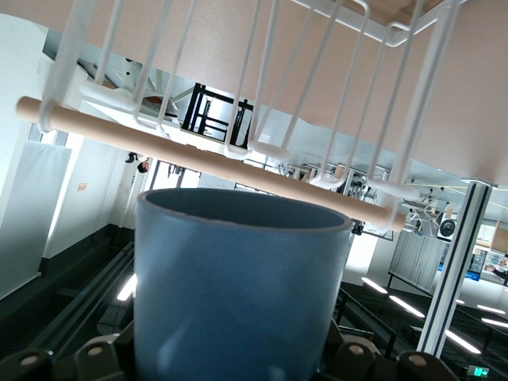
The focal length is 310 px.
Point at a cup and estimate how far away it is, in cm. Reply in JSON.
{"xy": [238, 294], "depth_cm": 8.0}
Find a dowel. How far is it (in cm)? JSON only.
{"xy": [199, 159], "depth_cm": 18.4}
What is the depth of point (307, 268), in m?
0.08
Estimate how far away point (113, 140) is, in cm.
17.6
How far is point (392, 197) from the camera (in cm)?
20.3
